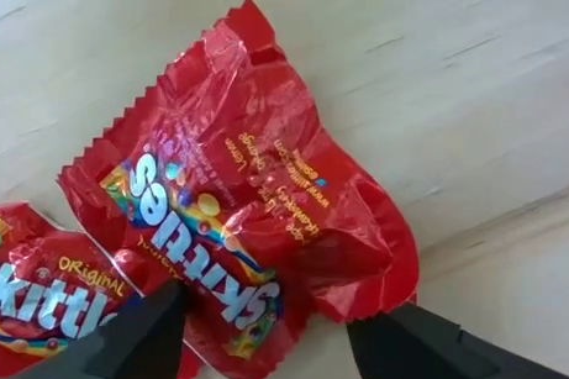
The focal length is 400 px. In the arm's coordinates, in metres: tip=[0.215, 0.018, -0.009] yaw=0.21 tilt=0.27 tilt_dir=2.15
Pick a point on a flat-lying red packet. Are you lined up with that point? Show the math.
Flat-lying red packet: pixel (237, 210)
Going straight down, the gripper lands at: (266, 295)
Offset right in the image: about -0.006 m
Offset up in the image: about 0.025 m
Image right, in the arm's axes = (cos(yaw), sin(yaw)) = (cos(0.21), sin(0.21)) = (0.978, 0.208)
Image up, in the arm's axes = (-sin(yaw), cos(yaw)) = (-0.208, 0.978)
Move = offset right * image right + offset up * image up = -0.006 * (0.978, 0.208) + 0.025 * (-0.208, 0.978) = (-0.011, 0.023) m
Target = tip + move = (0.215, 0.018) + (-0.011, 0.023) = (0.204, 0.041) m
Length of the move = sqrt((-0.011)^2 + 0.023^2) = 0.025 m
Lined up (within 0.02 m)? 0.025 >= 0.02, so no
